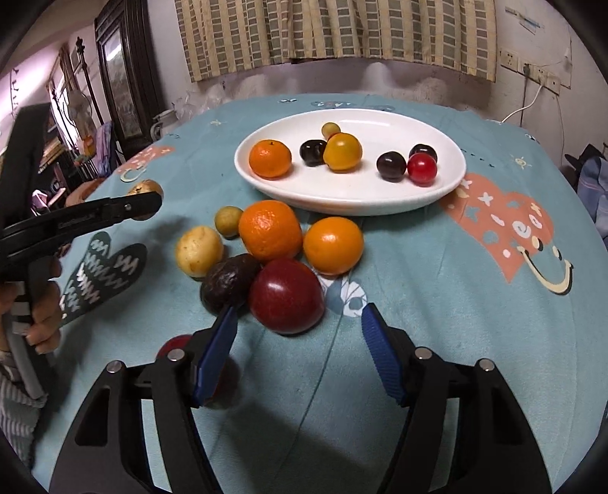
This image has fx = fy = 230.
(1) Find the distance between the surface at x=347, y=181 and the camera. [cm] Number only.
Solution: 21.9
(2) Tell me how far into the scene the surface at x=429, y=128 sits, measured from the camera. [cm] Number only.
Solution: 24.5
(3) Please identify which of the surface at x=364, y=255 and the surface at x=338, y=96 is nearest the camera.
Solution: surface at x=364, y=255
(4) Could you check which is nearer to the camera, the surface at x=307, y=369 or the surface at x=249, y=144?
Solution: surface at x=307, y=369
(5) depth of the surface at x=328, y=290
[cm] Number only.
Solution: 14.6
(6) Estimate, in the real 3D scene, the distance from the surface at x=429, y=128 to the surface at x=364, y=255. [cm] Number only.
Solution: 22.2
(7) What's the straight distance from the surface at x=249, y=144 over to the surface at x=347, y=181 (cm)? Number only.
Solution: 13.3
